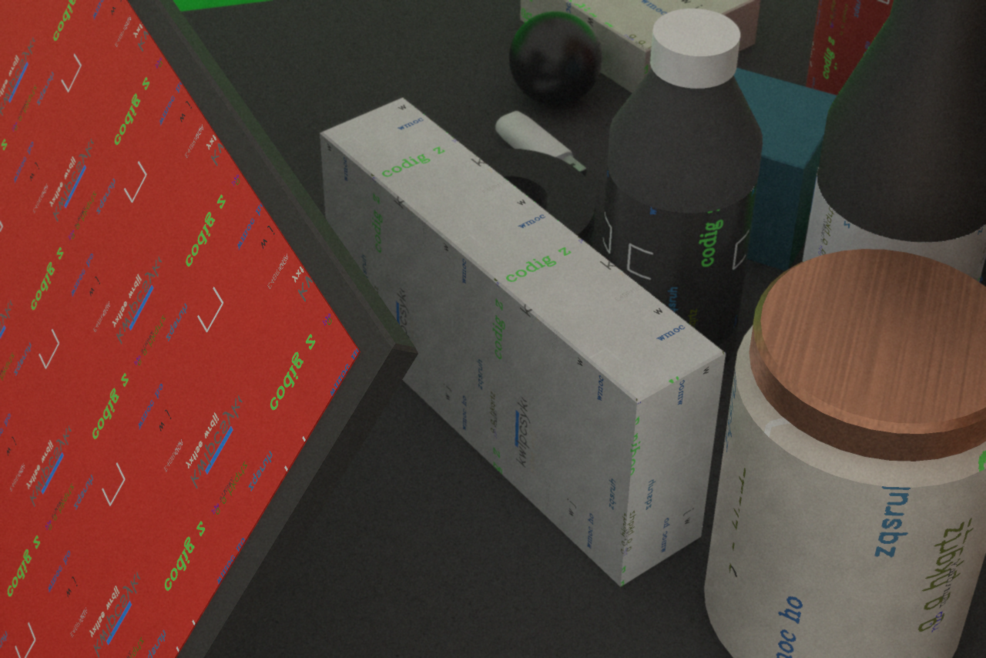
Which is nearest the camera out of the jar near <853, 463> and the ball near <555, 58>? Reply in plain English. Closer: the jar
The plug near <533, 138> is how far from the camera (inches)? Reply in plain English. Approximately 31.0 inches.
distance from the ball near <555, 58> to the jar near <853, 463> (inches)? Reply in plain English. That's roughly 13.4 inches.
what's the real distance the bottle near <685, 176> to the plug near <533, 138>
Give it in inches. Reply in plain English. Best guess: 7.0 inches.
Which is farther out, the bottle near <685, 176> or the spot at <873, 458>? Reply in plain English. The bottle near <685, 176> is deeper.
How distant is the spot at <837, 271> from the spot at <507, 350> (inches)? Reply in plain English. About 4.8 inches, straight-line.
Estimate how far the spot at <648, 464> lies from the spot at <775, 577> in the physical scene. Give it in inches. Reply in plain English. approx 2.3 inches
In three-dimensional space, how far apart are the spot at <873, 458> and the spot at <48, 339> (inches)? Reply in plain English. They're about 9.8 inches apart.
